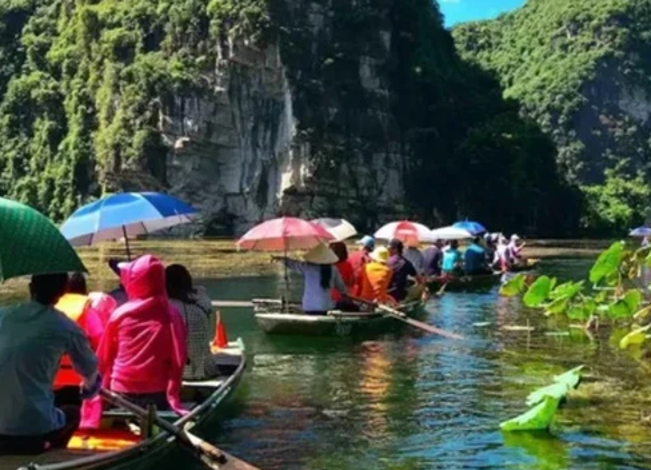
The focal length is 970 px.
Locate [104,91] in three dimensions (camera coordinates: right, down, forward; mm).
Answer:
(-15365, -9987, 68180)

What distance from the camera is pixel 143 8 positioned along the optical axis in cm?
6848

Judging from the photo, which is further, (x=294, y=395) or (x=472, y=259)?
(x=472, y=259)

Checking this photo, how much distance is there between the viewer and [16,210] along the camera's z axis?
5440 millimetres

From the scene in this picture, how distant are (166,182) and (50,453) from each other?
6115cm

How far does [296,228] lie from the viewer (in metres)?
13.9

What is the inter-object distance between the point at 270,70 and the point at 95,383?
60.6 metres

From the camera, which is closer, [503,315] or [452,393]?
[452,393]

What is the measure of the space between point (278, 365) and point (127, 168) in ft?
178

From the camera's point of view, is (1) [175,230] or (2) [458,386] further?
(1) [175,230]

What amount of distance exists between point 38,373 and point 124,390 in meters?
1.76

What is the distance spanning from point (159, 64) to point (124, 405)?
61506 millimetres

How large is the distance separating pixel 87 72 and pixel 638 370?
65494 millimetres

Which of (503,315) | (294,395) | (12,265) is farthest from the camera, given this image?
(503,315)

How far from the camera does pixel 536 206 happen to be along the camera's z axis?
71.0 metres

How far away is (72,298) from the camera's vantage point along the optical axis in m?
7.17

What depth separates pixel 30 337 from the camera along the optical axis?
5.52 m

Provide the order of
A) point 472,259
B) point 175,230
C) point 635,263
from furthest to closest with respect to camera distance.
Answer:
point 175,230
point 472,259
point 635,263

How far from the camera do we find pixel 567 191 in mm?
74071

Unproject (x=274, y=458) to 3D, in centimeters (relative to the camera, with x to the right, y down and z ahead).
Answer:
(-41, 179, 785)

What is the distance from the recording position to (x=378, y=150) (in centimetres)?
6954

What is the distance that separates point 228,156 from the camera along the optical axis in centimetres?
6757

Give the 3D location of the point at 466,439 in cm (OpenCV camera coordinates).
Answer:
(123, 179, 850)
